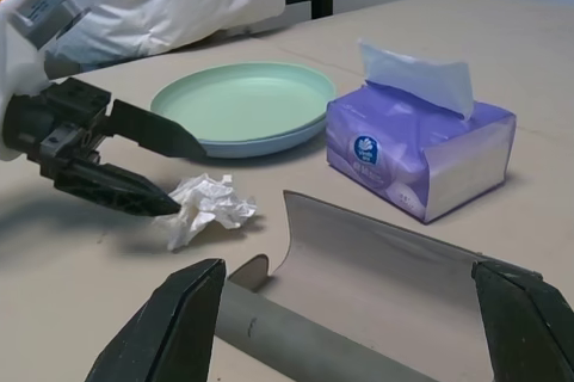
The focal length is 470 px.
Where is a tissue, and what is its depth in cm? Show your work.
Pixel: (207, 199)
Endpoints: (156, 222), (236, 194)
Size in pixels = √((236 - 156)² + (222 - 194)²) = 85 px
True size ≈ 5.7 cm
Depth = focal length · true size / size in pixels = 470 · 5.7 / 85 = 31.5 cm
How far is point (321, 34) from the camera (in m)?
0.781
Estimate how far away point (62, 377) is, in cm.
23.7
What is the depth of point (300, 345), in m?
0.224
